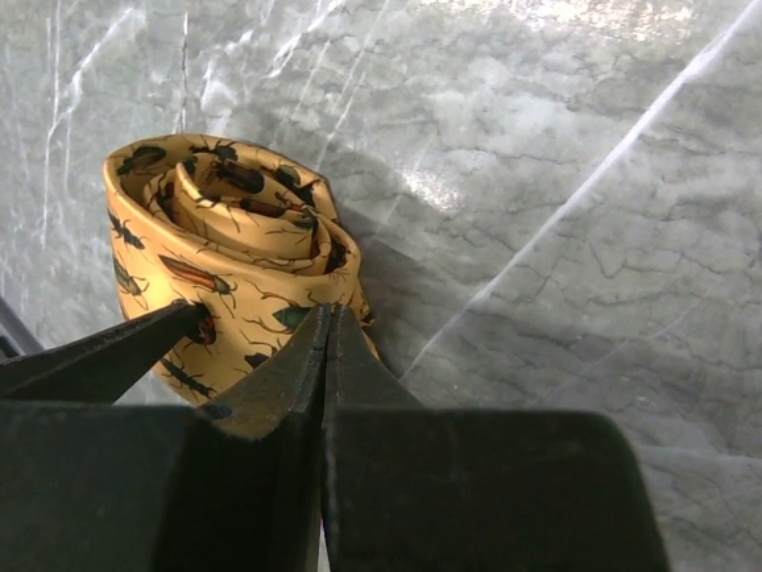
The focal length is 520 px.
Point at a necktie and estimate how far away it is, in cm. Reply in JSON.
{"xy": [224, 226], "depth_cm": 16.1}
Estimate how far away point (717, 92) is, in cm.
10.8
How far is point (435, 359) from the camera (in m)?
0.174
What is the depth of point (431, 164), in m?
0.158
